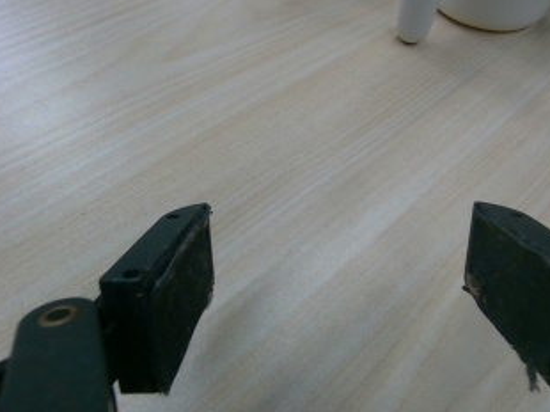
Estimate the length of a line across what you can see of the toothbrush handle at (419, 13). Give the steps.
Physical span ≈ 1.7 cm
Edge pixels: (401, 9), (434, 17)
Span in the image = sqrt((434 - 401)^2 + (17 - 9)^2) = 34 px
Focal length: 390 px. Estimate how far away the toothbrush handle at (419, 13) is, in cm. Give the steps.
Distance from the camera = focal length * physical span / span in the image = 390 * 1.7 / 34 = 19.5 cm
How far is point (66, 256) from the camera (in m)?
0.125
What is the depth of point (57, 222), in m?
0.132
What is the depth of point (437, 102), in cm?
18.1
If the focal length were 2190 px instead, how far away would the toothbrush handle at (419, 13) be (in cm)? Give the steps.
Distance from the camera = focal length * physical span / span in the image = 2190 * 1.7 / 34 = 109.5 cm
